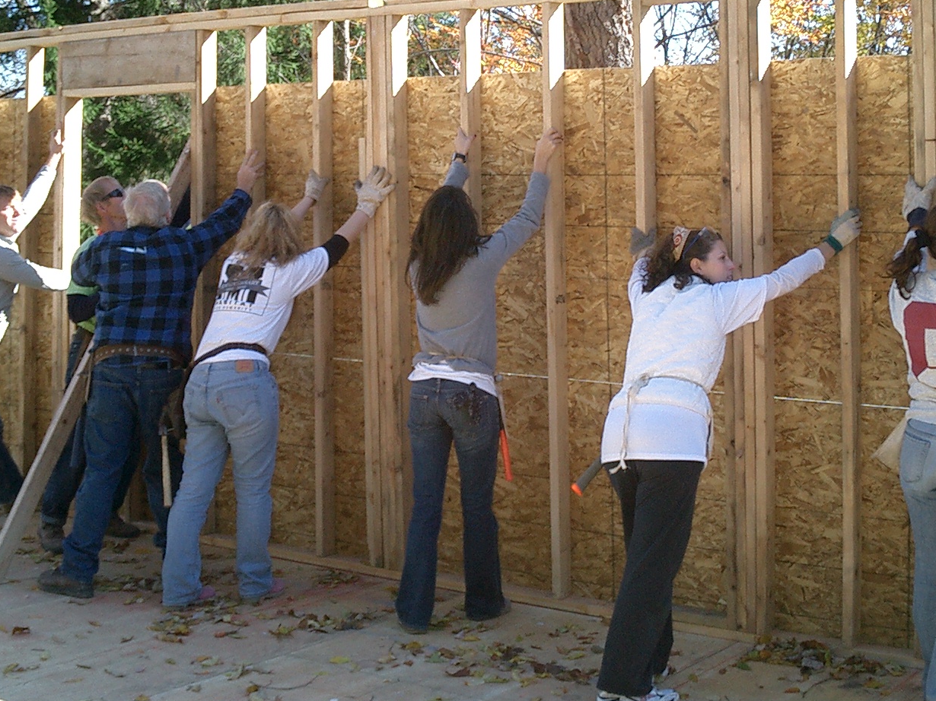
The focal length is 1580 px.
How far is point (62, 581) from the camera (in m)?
6.26
